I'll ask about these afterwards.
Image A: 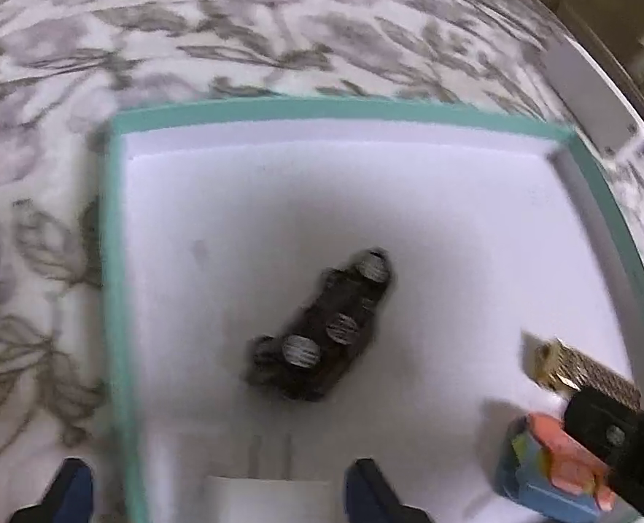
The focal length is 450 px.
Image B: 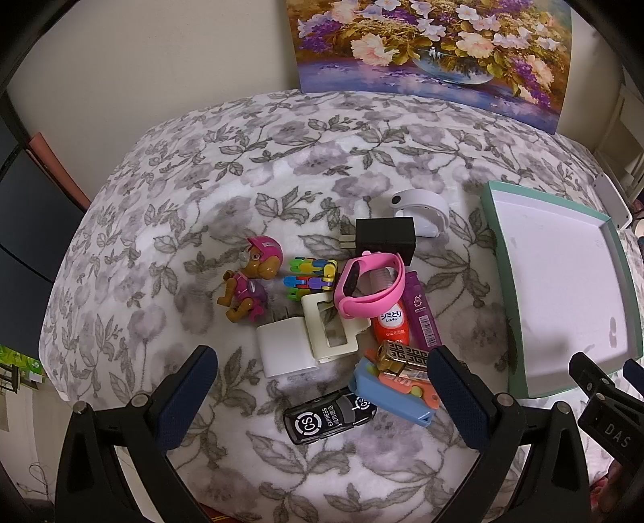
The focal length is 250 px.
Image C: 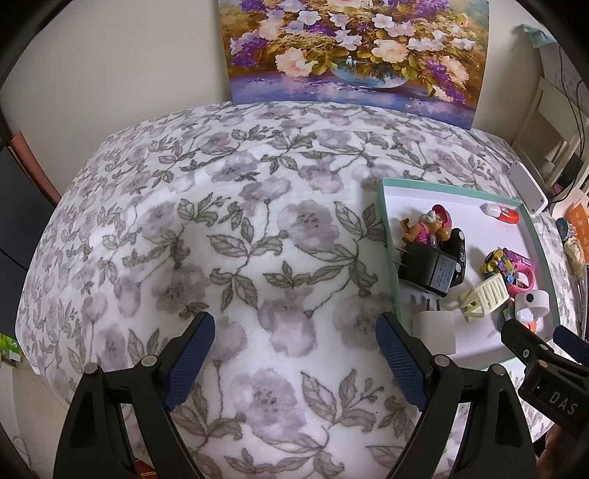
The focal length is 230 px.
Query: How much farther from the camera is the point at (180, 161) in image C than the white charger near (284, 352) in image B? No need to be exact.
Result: 7 in
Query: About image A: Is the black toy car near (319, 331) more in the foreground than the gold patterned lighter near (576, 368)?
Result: yes
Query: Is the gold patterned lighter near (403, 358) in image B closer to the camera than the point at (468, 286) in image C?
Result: yes
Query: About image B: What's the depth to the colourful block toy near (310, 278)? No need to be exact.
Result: 8 in
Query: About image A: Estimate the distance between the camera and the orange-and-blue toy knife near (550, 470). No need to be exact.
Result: 6 in
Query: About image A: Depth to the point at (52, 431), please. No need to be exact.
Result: 6 in
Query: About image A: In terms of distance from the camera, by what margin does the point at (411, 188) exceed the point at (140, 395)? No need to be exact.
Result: 3 in
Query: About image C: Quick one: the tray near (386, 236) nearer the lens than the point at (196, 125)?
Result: yes
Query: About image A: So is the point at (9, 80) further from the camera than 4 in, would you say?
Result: yes
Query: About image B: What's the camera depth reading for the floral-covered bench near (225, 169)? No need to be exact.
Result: 13 in
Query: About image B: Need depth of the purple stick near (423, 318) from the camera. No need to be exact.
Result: 8 in
